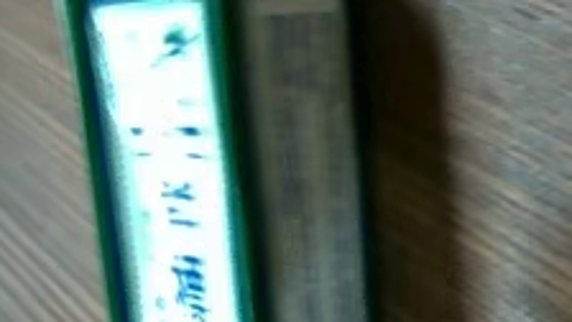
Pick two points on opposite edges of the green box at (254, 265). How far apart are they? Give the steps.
Actual size ≈ 3.9 cm
Endpoints: (107, 276), (369, 258)
Size in the image = √((369 - 107)² + (276 - 258)²) = 263 px
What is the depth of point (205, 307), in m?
0.109
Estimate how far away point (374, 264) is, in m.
0.119
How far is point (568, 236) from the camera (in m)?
0.100
